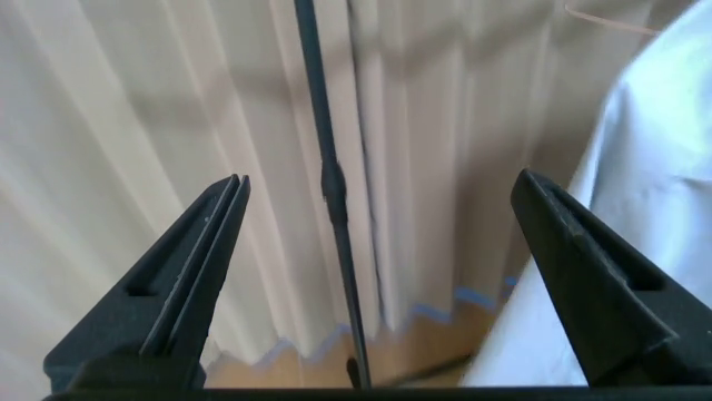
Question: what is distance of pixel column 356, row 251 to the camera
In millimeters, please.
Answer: 984

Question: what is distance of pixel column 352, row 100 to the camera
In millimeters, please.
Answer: 722

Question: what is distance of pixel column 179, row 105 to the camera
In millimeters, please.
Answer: 615

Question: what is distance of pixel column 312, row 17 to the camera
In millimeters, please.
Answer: 431

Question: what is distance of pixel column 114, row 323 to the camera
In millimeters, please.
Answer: 101

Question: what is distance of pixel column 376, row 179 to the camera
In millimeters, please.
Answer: 832

